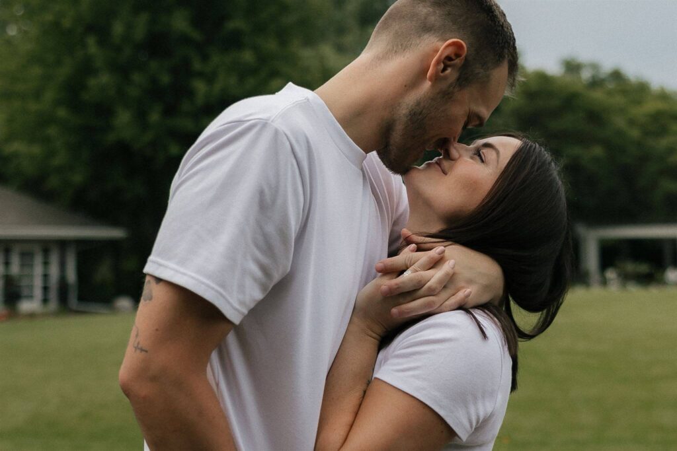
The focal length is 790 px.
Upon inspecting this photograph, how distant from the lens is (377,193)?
8.20ft

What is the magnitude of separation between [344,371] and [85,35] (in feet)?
99.4

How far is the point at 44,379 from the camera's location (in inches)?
510

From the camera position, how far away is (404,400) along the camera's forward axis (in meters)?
2.18

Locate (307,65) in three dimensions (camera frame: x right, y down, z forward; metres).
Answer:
(-1.27, -6.45, 31.86)

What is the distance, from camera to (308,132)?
6.75ft

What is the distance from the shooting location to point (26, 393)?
1182cm

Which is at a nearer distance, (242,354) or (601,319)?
(242,354)

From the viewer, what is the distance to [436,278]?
2.31 m

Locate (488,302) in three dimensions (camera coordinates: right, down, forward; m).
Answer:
(0.48, 0.24, 2.52)

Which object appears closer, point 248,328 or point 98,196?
point 248,328

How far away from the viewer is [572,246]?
2.76 meters

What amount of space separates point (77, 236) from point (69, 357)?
59.7 ft

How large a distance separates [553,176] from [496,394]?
77cm

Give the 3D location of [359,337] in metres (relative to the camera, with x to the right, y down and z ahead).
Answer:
(0.06, 0.33, 2.34)

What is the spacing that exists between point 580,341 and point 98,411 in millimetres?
9809

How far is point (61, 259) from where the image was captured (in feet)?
106

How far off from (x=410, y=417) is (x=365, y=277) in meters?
0.46

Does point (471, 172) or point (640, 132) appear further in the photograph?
point (640, 132)

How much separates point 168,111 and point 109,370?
17.8 metres

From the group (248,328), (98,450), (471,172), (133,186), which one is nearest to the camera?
(248,328)

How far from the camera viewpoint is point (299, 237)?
2.03 metres

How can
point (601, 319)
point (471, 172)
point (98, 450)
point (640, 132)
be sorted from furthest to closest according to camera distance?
point (640, 132) → point (601, 319) → point (98, 450) → point (471, 172)
